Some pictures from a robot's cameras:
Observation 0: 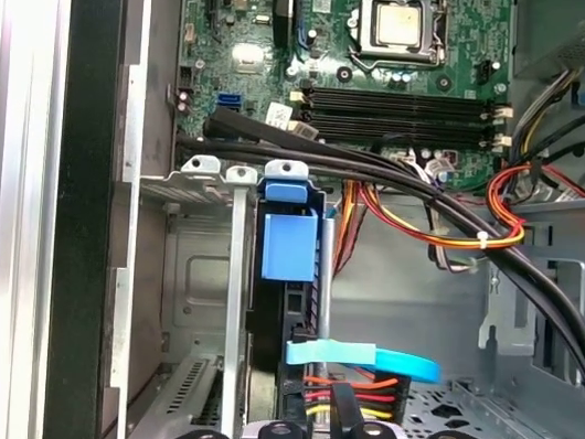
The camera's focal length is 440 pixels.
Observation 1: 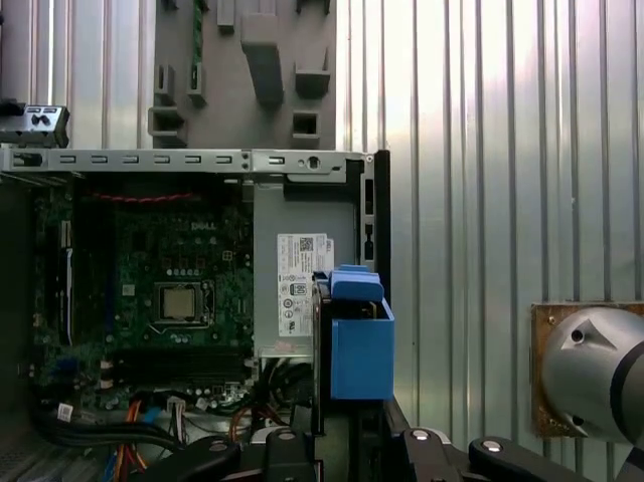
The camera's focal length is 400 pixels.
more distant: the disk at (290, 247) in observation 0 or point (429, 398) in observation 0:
point (429, 398) in observation 0
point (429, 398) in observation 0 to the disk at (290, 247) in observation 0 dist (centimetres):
20
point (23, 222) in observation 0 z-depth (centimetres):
33
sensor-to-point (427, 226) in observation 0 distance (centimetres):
34
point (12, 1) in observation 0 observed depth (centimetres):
33
